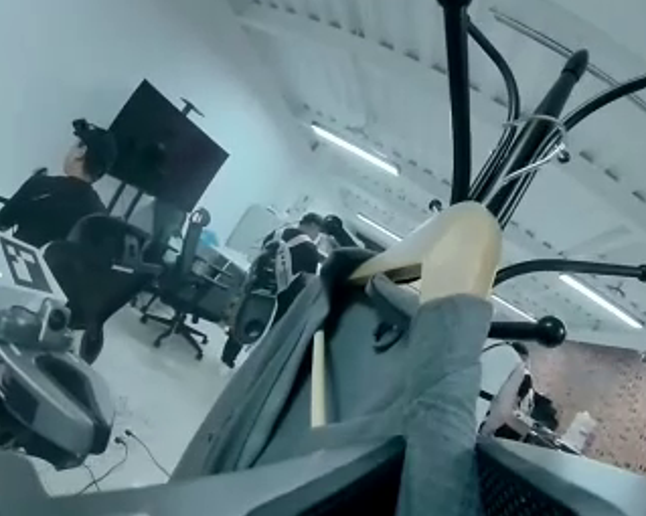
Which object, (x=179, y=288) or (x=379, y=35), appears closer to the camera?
(x=379, y=35)

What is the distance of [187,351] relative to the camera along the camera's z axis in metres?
2.781

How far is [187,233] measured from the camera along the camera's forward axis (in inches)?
109.46

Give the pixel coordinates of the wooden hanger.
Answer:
[444,251]

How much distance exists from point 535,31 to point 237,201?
387.9 cm

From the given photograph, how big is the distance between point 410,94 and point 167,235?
2.605m

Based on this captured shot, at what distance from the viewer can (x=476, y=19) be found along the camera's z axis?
1.386 metres

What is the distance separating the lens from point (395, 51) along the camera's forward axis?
2115 millimetres

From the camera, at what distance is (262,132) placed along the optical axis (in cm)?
393.6

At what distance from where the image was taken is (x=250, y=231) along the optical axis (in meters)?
4.466

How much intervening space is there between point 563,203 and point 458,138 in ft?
9.195

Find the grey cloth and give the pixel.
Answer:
(432, 458)

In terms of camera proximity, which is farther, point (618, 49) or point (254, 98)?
point (254, 98)

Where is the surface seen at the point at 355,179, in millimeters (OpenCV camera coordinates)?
(429, -1145, 4480)

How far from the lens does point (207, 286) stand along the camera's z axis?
114.93 inches

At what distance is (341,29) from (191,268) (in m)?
2.380

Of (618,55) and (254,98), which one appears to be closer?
(618,55)

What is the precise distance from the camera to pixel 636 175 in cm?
126.6

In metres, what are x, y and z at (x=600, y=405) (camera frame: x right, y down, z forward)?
(3.450, 1.955, 2.532)
